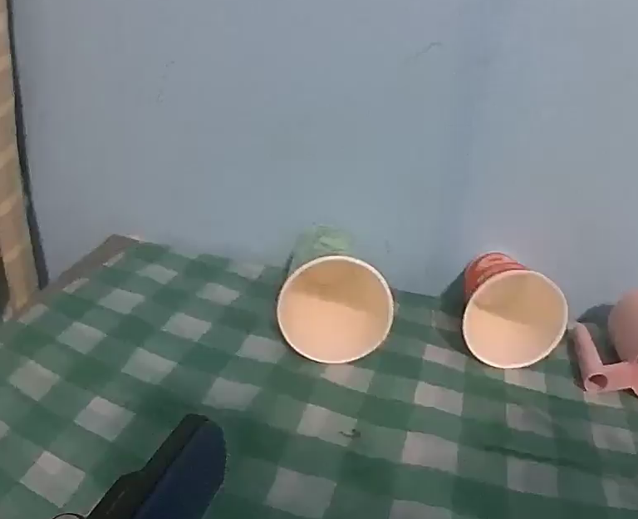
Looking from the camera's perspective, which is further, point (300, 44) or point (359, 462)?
point (300, 44)

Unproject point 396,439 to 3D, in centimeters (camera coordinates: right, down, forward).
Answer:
(4.8, 11.8, 31.8)

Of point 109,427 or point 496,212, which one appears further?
point 496,212

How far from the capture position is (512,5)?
15.16 inches

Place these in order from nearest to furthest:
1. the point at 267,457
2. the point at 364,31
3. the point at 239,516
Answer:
the point at 239,516 → the point at 267,457 → the point at 364,31

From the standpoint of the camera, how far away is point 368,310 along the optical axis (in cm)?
39.6

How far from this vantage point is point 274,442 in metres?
0.306

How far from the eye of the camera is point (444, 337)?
1.435 ft

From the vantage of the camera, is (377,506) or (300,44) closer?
(377,506)

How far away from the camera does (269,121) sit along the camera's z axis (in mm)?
473

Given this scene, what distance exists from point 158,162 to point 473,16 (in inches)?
13.38

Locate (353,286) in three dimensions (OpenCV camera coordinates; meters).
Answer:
(0.027, 0.021, 0.396)

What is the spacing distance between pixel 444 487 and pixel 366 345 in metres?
0.137

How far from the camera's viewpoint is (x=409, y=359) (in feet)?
1.315

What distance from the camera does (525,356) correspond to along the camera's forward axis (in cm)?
40.3

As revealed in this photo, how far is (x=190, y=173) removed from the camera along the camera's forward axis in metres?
0.510

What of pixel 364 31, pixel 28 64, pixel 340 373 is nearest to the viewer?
pixel 340 373

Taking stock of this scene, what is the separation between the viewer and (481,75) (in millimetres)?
417

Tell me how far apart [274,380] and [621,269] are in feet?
1.190

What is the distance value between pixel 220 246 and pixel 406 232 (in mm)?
194

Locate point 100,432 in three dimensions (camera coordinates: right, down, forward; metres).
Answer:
(-0.144, 0.106, 0.292)

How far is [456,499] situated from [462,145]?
30.7cm

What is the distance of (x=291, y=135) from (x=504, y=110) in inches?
7.82
